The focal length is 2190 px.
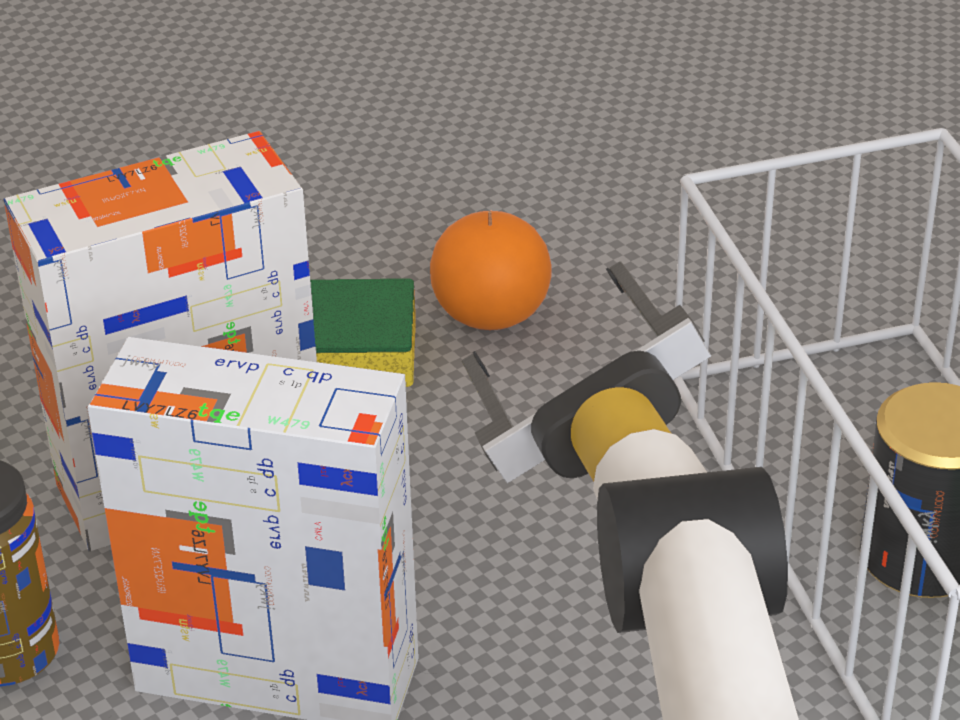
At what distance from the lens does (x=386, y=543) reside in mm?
1130

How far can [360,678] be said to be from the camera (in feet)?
3.893

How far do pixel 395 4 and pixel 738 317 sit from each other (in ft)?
2.122

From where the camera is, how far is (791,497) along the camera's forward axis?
1264 millimetres

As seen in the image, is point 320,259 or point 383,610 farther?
point 320,259

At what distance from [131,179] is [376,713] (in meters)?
0.333

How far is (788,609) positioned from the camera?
128.0 centimetres

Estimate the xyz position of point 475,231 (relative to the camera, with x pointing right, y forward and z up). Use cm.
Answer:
(-0.3, 145.2, 8.5)

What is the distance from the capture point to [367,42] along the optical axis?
178.8 cm

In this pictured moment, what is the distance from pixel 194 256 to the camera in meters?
1.233

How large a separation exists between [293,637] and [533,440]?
0.179 m

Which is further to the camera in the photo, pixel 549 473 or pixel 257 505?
pixel 549 473

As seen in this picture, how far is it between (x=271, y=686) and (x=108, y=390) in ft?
0.669

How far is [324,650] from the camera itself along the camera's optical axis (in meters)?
1.179

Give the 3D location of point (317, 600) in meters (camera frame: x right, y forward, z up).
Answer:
(-0.086, 1.156, -0.127)

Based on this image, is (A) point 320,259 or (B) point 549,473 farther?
(A) point 320,259

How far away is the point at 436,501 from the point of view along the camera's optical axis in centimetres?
135.7
